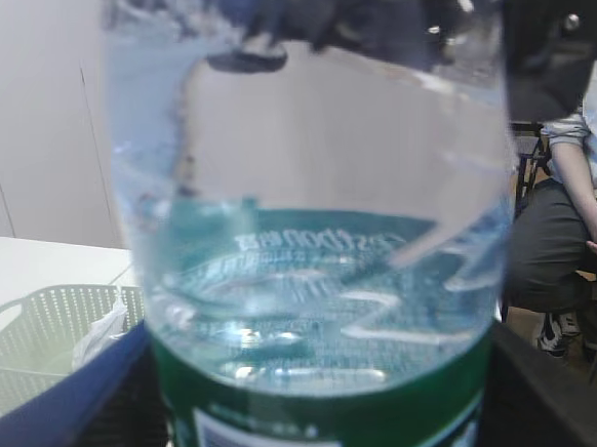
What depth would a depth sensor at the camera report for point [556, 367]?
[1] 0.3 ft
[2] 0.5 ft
1
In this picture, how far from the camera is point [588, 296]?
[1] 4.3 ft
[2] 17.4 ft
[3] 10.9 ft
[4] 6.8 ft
1
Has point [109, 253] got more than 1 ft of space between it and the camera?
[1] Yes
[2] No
1
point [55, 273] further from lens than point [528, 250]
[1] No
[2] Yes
1
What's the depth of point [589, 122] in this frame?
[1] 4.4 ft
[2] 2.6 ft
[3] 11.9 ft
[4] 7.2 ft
1
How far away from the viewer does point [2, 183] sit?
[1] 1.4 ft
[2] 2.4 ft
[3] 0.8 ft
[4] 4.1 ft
4
